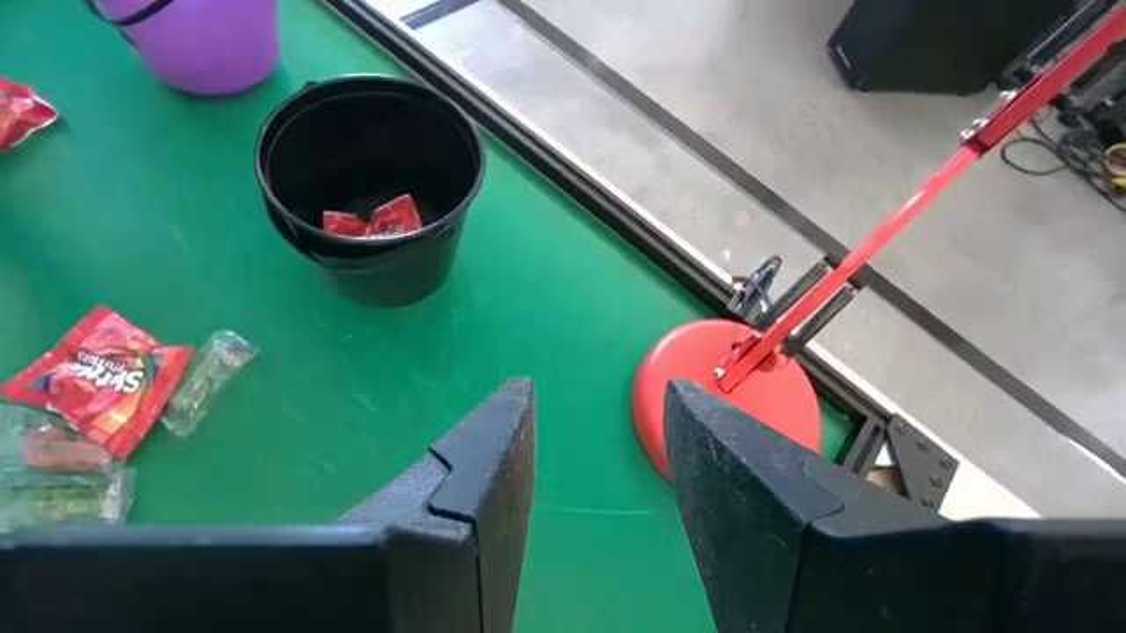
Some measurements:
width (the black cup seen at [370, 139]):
14.6 centimetres
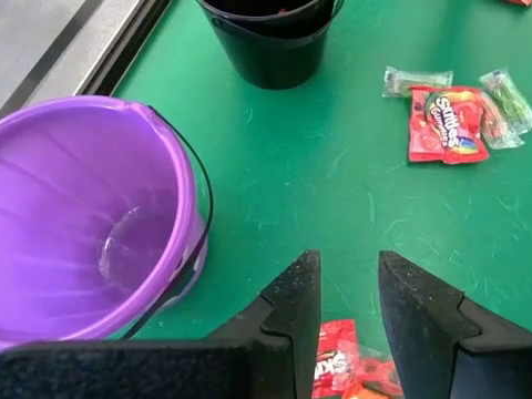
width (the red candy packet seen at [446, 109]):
6.8 centimetres
